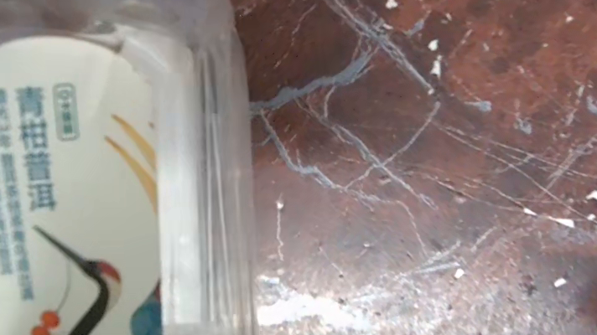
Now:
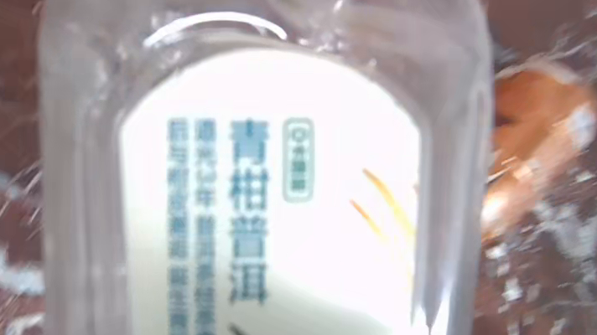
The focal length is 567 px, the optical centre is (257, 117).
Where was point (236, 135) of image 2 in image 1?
moved
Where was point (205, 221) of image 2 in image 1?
moved
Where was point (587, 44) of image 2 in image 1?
out of view
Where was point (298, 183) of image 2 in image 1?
moved
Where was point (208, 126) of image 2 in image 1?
moved
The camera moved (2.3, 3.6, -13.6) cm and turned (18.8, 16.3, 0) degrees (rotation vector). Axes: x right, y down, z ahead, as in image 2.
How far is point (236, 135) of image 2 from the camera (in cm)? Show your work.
Match in image 1: it moved, so can't triangulate
Depth: about 5.8 cm
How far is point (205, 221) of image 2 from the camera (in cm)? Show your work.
Match in image 1: it moved, so can't triangulate
Depth: about 5.8 cm
